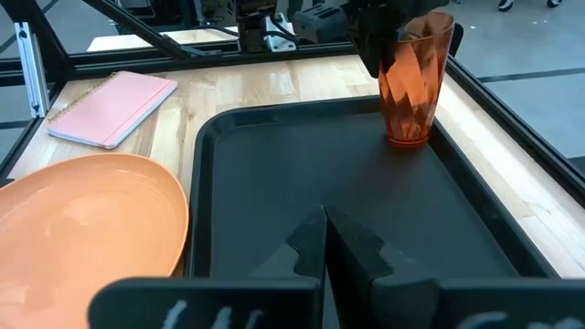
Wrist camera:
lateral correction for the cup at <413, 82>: right
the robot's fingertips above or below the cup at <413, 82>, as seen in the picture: below
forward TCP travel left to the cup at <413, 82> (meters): 0.27
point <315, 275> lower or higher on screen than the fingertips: lower
